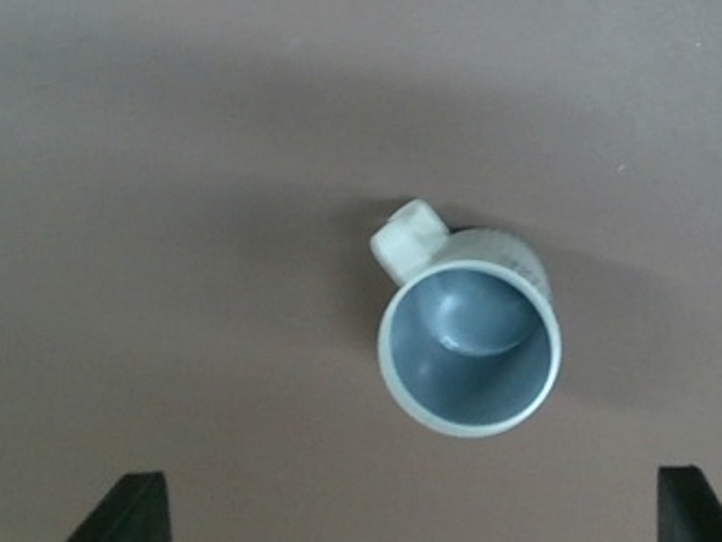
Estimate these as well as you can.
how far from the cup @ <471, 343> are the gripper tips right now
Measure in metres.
Looks like 0.31 m.
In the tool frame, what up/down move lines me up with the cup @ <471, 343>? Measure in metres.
You'd move 0.07 m down.
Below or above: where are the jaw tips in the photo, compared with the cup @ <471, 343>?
In the photo, the jaw tips are below the cup @ <471, 343>.
